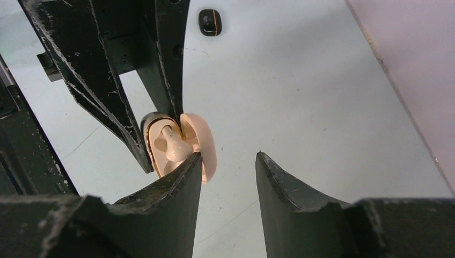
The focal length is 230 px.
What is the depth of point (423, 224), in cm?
3.2
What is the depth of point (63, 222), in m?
0.03
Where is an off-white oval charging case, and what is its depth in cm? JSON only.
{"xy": [173, 142], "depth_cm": 14.1}
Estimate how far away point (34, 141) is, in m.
0.36
